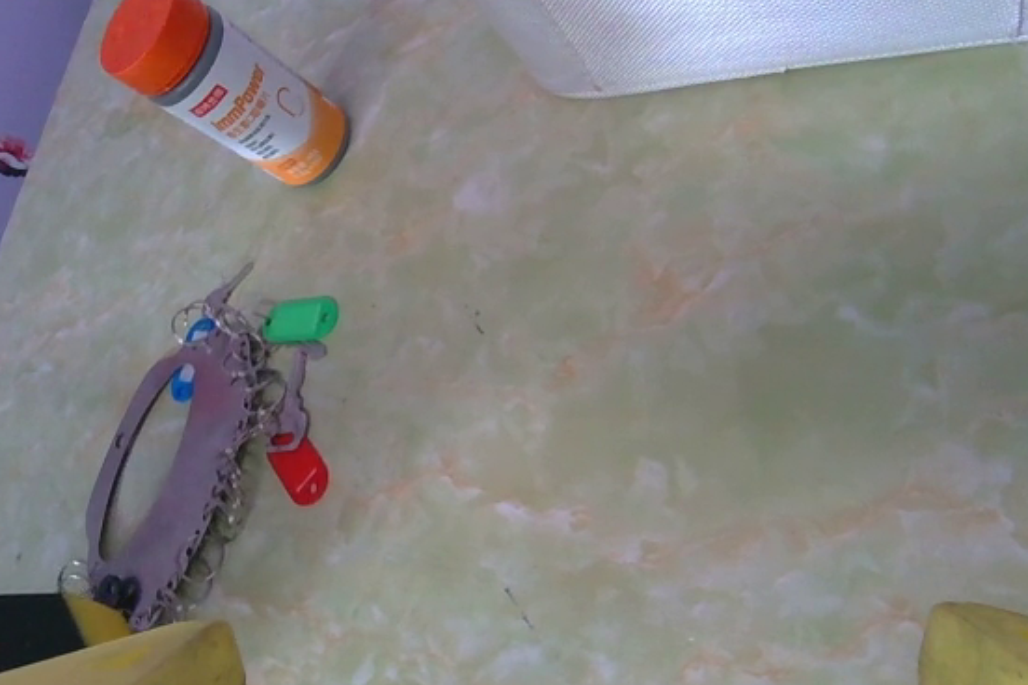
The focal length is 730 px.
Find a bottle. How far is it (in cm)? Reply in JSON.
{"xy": [170, 45], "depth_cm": 31.1}
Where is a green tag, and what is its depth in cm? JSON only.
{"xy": [297, 321], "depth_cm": 36.8}
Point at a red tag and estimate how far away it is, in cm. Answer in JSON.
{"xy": [302, 470], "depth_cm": 34.1}
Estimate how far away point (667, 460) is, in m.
0.258
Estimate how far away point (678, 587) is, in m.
0.243
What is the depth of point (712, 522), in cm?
24.4
